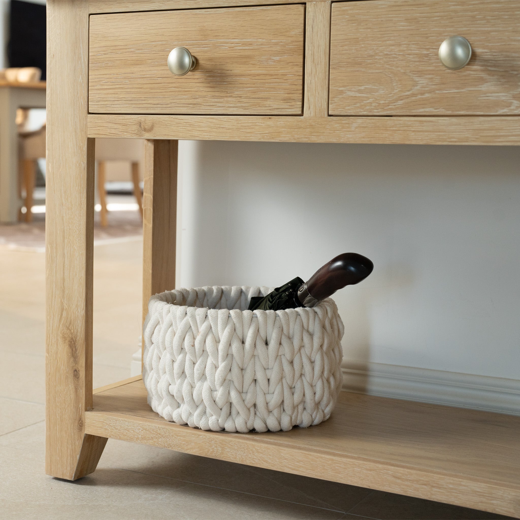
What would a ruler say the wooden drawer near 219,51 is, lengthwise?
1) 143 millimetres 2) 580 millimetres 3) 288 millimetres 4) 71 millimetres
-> 3
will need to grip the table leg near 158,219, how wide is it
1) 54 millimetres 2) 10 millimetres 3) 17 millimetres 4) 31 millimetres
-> 1
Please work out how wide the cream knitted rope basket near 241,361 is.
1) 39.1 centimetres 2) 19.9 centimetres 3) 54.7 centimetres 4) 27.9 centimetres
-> 4
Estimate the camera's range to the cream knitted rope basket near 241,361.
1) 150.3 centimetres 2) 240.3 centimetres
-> 1
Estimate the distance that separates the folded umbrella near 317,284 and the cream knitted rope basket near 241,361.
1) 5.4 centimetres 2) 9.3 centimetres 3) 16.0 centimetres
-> 3
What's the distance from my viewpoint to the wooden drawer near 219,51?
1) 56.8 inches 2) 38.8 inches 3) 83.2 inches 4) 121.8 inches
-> 1
